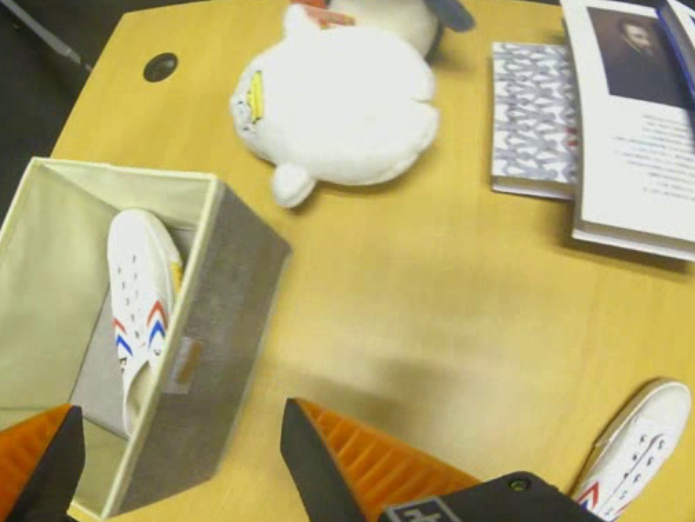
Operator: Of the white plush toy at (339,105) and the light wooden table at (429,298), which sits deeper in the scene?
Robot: the light wooden table
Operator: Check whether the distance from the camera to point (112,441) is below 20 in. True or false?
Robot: true
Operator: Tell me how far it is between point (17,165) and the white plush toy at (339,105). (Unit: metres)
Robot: 0.835 m
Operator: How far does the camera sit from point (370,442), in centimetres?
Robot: 12.6 cm
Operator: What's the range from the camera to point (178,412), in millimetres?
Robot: 263 mm
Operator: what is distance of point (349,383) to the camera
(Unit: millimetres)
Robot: 379 mm
